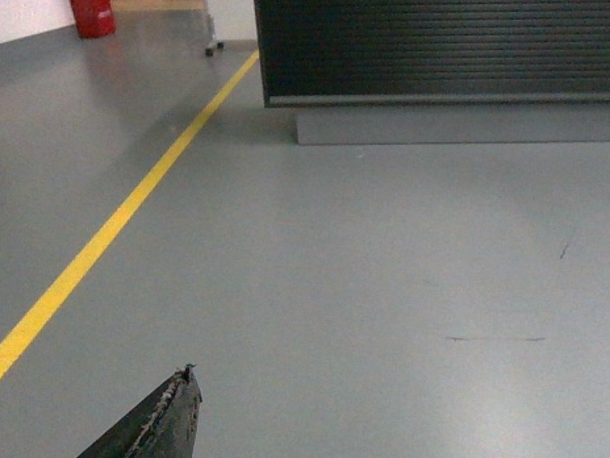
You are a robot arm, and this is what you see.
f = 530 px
Compared with pixel column 473, row 340, pixel column 501, row 78 is farther from the lens by seventy centimetres.
Of pixel column 47, row 296 and pixel column 13, row 356, the lower depth value goes to pixel column 13, row 356.
Pixel column 47, row 328 and pixel column 137, row 425 are one hundred eleven centimetres apart.
Of pixel column 267, row 36 and pixel column 47, row 328, the lower depth value goes to pixel column 47, row 328.
